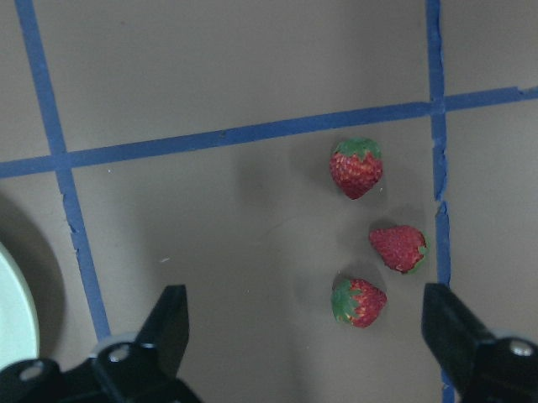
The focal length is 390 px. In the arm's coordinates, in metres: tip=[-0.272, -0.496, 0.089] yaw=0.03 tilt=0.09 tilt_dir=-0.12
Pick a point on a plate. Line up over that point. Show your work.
Plate: pixel (19, 329)
Going straight down, the gripper lands at: (284, 228)
Offset right in the image: about -0.163 m
Offset up in the image: about -0.053 m
Image right, in the arm's axes = (cos(yaw), sin(yaw)) = (cos(0.03), sin(0.03)) = (1.000, 0.030)
Image up, in the arm's axes = (-sin(yaw), cos(yaw)) = (-0.030, 1.000)
Move = offset right * image right + offset up * image up = -0.163 * (1.000, 0.030) + (-0.053) * (-0.030, 1.000) = (-0.161, -0.058) m
New position = tip + move = (-0.272, -0.496) + (-0.161, -0.058) = (-0.433, -0.554) m
Distance to move = sqrt((-0.161)^2 + (-0.058)^2) = 0.171 m
Lined up before moving (within 0.02 m)? 0.171 >= 0.02, so no
